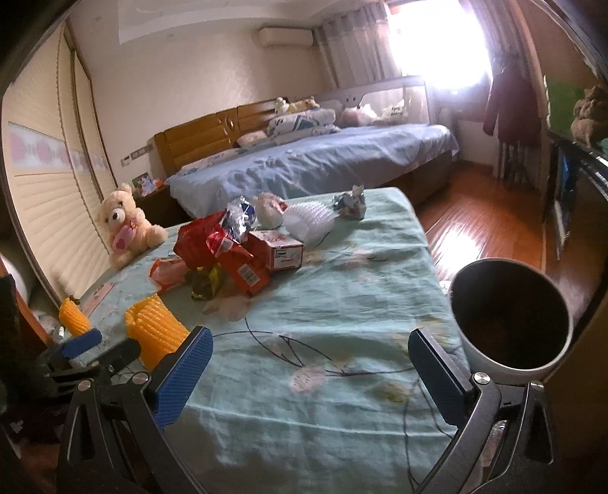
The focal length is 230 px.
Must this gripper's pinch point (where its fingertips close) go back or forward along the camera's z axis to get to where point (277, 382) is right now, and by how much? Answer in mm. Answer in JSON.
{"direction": "forward", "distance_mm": 50}

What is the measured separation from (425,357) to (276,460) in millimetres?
129

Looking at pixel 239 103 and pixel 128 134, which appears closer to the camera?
pixel 128 134

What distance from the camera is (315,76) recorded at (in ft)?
8.982

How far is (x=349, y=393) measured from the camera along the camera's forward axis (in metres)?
0.158

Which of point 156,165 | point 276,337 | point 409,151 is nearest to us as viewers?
point 276,337

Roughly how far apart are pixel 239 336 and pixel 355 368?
0.125 meters

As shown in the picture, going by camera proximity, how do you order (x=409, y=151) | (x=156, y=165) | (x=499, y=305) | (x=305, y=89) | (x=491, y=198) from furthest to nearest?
1. (x=305, y=89)
2. (x=156, y=165)
3. (x=491, y=198)
4. (x=409, y=151)
5. (x=499, y=305)

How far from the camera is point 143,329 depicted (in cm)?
16.8

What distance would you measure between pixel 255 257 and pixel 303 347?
0.469ft

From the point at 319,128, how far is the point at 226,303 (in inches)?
75.07

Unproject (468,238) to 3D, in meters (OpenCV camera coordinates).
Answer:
(0.863, -0.124, 1.049)

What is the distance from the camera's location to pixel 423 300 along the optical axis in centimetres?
21.5

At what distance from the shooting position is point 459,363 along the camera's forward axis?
0.494 ft

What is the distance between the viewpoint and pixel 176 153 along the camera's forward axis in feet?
6.649

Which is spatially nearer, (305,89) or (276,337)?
(276,337)

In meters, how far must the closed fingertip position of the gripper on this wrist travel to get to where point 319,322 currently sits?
0.101

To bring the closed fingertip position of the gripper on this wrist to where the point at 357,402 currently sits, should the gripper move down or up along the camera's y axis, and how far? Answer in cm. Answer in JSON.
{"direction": "down", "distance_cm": 7.0}

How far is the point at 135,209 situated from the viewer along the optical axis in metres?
0.490

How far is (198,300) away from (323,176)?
0.635 m

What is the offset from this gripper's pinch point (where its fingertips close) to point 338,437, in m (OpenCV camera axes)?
(0.020, 0.087, 0.000)

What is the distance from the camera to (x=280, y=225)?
44.1cm

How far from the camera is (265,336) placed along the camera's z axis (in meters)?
0.224

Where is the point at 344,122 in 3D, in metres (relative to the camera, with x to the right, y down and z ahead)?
(0.375, -1.466, 2.143)

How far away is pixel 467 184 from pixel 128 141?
11.125 feet

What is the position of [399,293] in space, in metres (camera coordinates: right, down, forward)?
(0.096, 0.034, 0.234)
